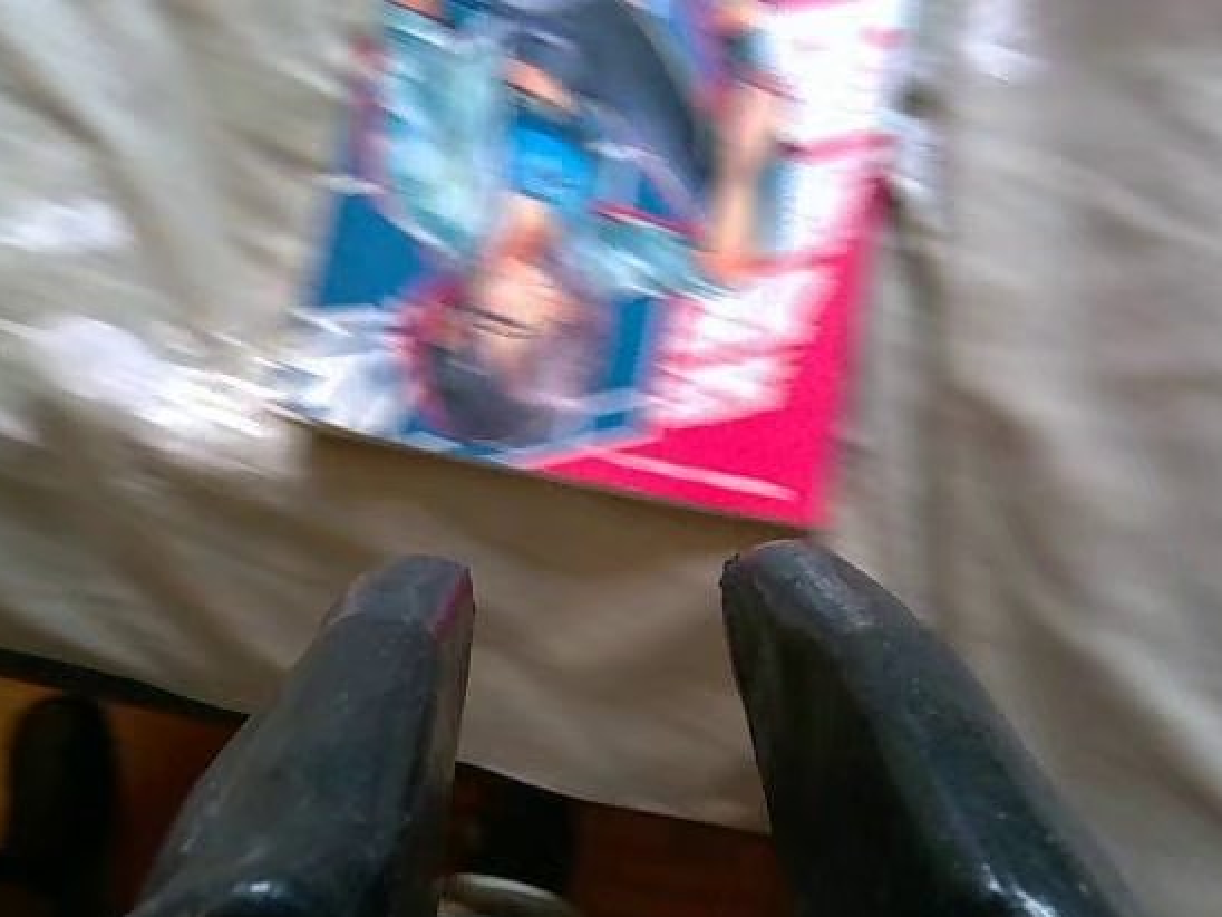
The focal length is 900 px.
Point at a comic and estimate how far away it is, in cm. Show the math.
Position in the image: (603, 206)
Edges: (333, 160), (864, 267)
Apparent size = sqrt((864 - 333)^2 + (267 - 160)^2) = 542 px
Real size ≈ 14.4 cm
Depth = focal length * real size / apparent size = 900 * 14.4 / 542 = 23.9 cm
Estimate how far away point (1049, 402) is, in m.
0.193
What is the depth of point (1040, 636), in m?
0.195
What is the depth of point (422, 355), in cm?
23.4
